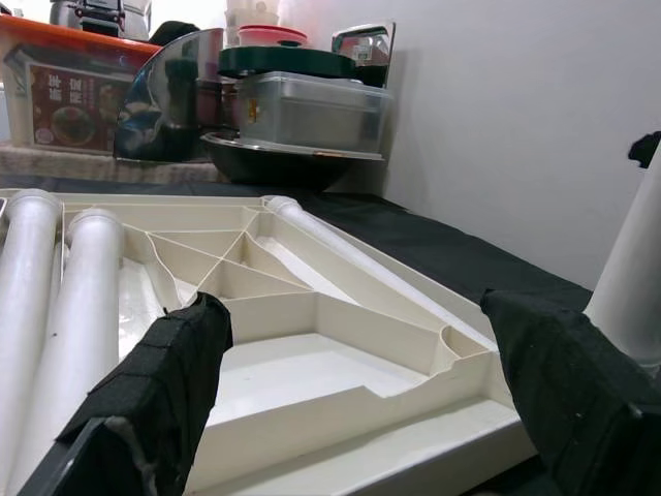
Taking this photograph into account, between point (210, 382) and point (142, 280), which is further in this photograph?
point (142, 280)

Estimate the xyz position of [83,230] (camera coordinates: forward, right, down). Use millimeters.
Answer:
(368, -221, -15)

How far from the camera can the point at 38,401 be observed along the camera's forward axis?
17.2cm

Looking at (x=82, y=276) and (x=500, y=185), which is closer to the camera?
(x=82, y=276)

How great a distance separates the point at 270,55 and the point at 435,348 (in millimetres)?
758

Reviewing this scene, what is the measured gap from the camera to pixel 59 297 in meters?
0.266

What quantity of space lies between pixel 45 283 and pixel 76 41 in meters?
0.943

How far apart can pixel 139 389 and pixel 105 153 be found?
46.21 inches

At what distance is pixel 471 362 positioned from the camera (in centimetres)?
26.9

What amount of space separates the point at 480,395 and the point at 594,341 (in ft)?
0.722

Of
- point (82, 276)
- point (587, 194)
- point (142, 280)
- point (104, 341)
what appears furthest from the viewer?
point (587, 194)

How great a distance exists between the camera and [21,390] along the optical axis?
7.16 inches

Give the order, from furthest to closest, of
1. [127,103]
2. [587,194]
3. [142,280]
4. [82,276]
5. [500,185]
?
[127,103] > [500,185] > [587,194] > [142,280] > [82,276]

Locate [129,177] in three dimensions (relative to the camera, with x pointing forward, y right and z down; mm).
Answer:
(1072, -523, -181)

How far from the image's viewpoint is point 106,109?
40.80 inches

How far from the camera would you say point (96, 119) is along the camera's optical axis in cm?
103.6

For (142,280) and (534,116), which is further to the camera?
(534,116)

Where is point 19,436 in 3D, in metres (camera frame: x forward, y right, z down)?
(0.155, -0.116, 0.070)

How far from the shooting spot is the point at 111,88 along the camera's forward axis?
102.6 centimetres

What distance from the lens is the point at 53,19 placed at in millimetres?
1123

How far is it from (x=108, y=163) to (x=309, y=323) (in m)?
0.932

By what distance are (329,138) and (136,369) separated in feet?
2.888

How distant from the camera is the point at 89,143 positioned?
104.7 centimetres
